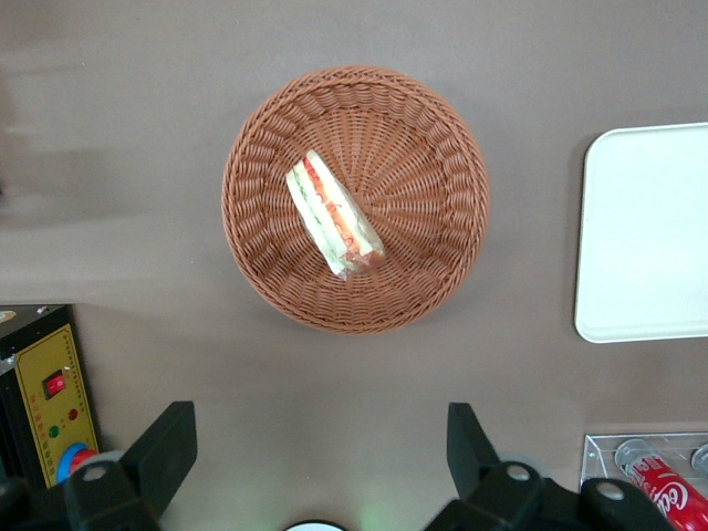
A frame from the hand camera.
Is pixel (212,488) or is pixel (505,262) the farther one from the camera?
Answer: Pixel (212,488).
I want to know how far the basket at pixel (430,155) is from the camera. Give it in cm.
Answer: About 49.4 centimeters.
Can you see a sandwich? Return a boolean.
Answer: True
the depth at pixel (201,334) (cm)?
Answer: About 57.2 centimeters.
